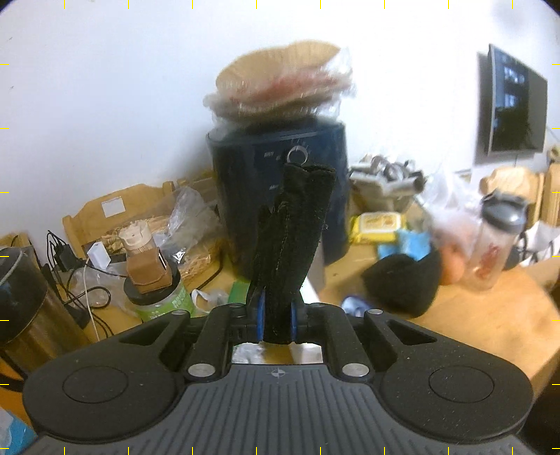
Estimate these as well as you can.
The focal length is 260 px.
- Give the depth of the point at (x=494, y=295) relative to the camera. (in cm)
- Roughly 37.1 cm from the viewpoint.
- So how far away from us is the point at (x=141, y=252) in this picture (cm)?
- It's about 33.5 cm away.
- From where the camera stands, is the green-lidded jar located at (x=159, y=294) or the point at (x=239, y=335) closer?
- The point at (x=239, y=335) sits closer.
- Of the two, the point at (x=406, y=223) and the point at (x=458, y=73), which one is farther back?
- The point at (x=458, y=73).
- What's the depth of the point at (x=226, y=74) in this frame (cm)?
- It's 33.2 cm away.
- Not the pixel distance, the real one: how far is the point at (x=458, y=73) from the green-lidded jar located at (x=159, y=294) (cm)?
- Estimated: 127.3 cm.
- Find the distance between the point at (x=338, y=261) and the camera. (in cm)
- Depth: 53.2 cm.
